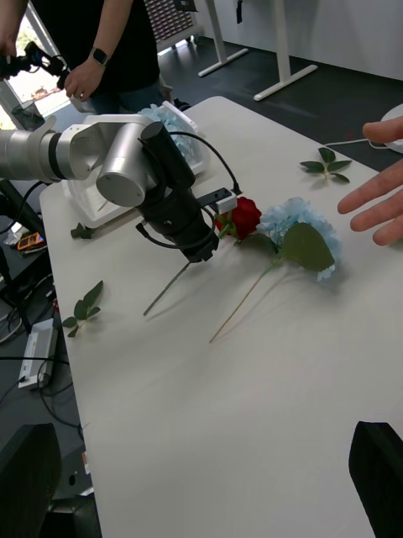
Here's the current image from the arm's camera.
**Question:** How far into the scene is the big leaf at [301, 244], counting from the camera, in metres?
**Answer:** Approximately 0.531 m.

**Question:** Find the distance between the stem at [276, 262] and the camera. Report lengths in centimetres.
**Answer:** Approximately 61.2 cm.

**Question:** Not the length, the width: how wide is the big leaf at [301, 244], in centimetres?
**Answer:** Approximately 8.5 cm.

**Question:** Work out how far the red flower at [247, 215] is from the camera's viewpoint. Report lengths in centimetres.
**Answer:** Approximately 63.3 cm.

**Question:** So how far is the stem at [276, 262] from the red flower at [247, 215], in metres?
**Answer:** Approximately 0.106 m.

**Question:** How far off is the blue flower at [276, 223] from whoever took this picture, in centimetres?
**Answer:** Approximately 59.4 cm.

